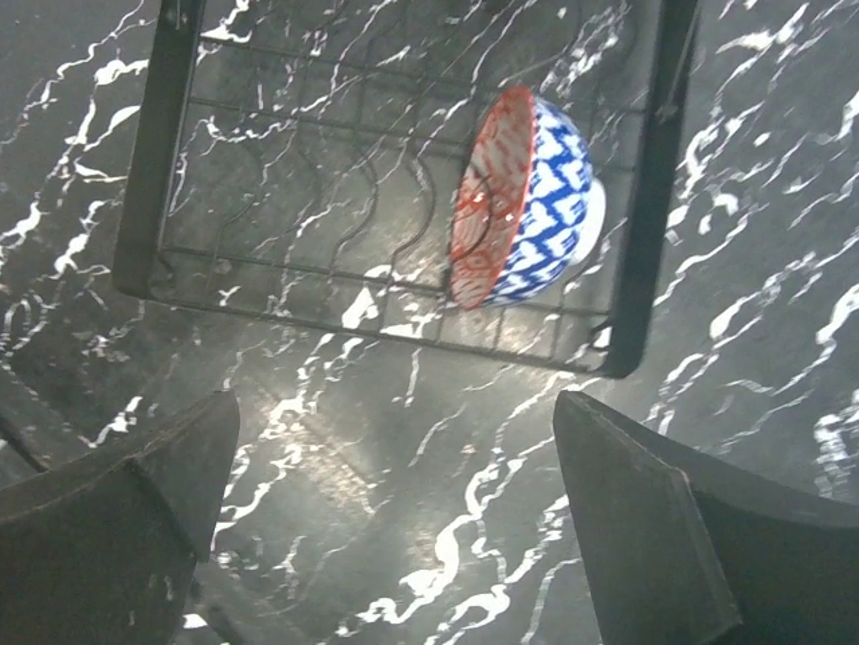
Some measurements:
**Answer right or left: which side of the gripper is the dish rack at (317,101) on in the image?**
Left.

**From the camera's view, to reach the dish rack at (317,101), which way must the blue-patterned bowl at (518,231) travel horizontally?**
Left.

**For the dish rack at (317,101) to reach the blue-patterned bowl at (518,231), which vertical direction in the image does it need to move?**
Down.

